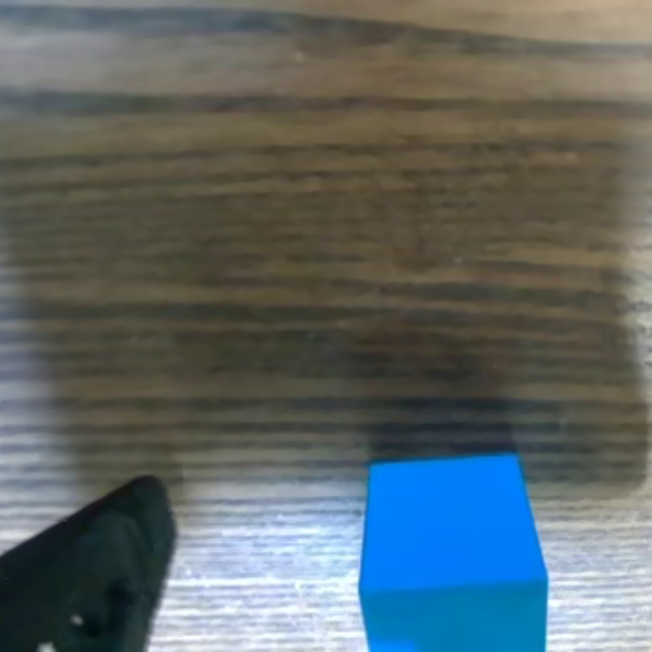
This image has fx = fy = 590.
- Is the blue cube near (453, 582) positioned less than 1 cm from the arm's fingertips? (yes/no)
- no
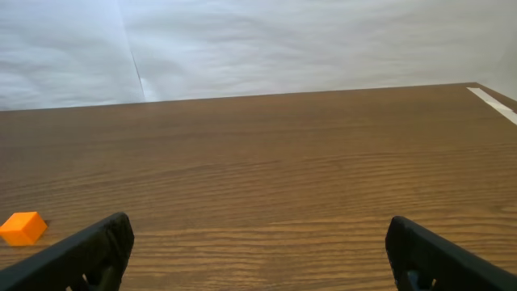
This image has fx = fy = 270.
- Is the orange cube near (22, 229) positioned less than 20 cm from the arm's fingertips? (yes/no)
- no
